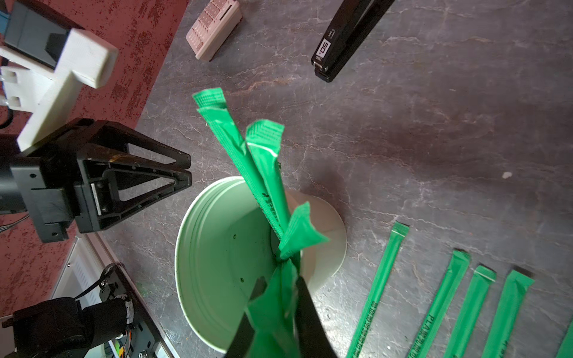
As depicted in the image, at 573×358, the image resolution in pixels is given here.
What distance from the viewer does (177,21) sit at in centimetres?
54.6

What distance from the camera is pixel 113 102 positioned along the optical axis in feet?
1.652

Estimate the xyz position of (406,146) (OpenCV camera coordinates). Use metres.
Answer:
(0.146, -0.032, 0.237)

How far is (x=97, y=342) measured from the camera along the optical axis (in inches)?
12.94

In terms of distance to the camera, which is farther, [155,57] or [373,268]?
[155,57]

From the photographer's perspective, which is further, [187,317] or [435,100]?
[435,100]

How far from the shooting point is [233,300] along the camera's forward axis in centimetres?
17.9

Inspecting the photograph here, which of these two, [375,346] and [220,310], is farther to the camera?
[375,346]

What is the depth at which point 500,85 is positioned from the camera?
0.209 m

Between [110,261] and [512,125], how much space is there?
71.0 cm

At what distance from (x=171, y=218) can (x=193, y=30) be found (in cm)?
37.7

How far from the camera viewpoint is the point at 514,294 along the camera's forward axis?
7.02 inches

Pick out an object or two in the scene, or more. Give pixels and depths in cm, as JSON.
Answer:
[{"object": "straws", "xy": [269, 173], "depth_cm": 7.7}, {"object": "storage container", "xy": [198, 248], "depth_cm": 16.7}]

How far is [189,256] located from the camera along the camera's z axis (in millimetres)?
159

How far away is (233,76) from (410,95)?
0.296 m

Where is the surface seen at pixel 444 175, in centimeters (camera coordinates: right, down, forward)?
(17.5, 0.0, 21.7)

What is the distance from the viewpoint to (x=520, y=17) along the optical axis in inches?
8.30

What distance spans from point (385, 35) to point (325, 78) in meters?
0.090
